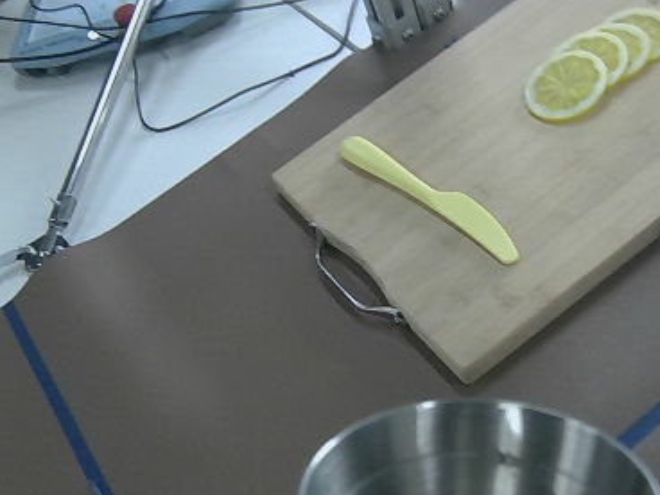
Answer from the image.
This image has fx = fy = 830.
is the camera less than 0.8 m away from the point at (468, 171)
yes
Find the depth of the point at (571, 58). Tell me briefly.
About 0.589 m from the camera.
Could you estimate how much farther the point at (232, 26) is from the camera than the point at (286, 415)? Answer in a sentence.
The point at (232, 26) is 0.501 m farther back.
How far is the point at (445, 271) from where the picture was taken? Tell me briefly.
Looks like 0.519 m.
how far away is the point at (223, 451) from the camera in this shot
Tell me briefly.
0.510 m, roughly.
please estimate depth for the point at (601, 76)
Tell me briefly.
Maybe 0.568 m.
